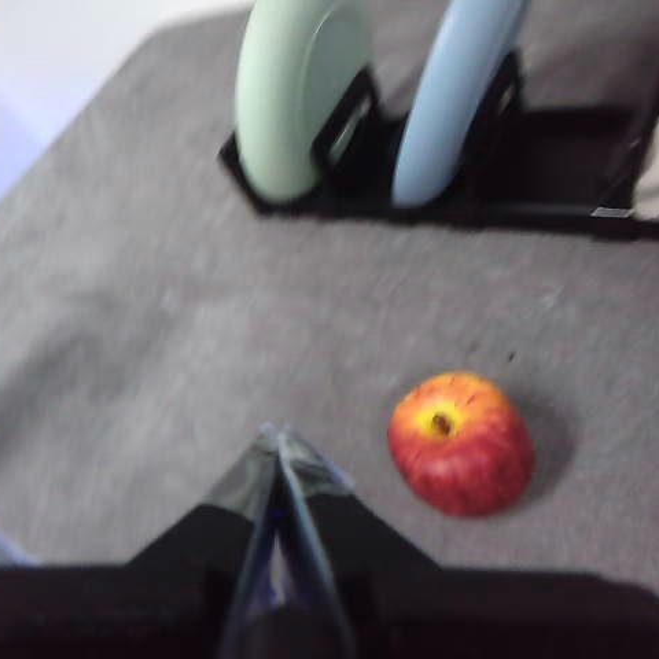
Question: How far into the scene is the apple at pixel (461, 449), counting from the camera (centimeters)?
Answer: ~30.1 cm

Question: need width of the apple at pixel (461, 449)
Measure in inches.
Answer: ~2.6 in

